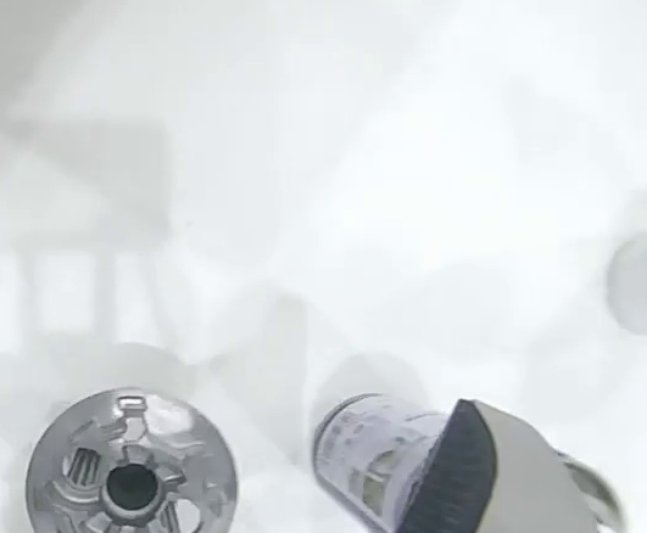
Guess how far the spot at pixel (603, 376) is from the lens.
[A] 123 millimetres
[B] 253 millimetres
B
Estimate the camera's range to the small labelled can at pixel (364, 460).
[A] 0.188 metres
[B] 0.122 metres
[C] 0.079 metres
A
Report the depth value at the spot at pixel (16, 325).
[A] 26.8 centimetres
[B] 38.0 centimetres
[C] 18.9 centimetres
C
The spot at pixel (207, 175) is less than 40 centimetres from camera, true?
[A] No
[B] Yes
B
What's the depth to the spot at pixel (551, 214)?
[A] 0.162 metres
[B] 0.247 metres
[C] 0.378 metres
B
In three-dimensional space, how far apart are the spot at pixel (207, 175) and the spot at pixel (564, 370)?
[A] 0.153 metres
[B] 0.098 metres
A
